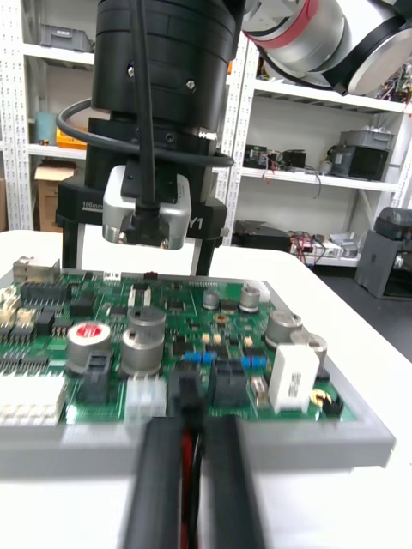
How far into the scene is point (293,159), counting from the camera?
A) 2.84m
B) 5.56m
A
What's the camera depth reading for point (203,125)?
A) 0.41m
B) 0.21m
B
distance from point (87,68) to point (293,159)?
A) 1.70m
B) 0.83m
A
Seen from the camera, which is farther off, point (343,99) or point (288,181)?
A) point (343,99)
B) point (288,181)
B
